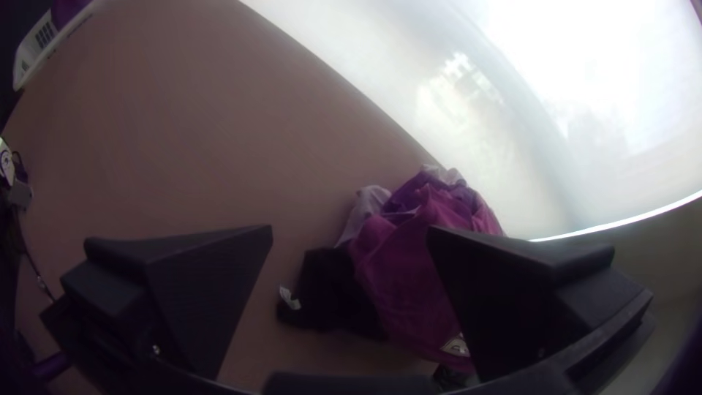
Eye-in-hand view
Q1. Is it the spot at (x=234, y=211) or the spot at (x=229, y=236) that's farther from the camera?
A1. The spot at (x=234, y=211), I'd say.

Q2. I want to know how far the spot at (x=559, y=206) is from the camera. I need it in inches.
A2. Depth: 22.2 inches.

Q3. What is the distance between the camera and the spot at (x=453, y=192) (inches)?
A3. It's roughly 13.8 inches from the lens.

Q4. So how far away from us is the spot at (x=440, y=58) in this picture (inches)?
A4. 20.0 inches from the camera.

Q5. Not the pixel distance, the real one: how far is the spot at (x=229, y=236) from the spot at (x=446, y=212) (inches)?
A5. ~9.9 inches

Q6. How far is the spot at (x=446, y=212) from where the picture was taken (inches)?
A6. Roughly 10.7 inches.

Q7. What's the depth of the spot at (x=314, y=83) in this frame (inches)?
A7. I'd estimate 18.7 inches.

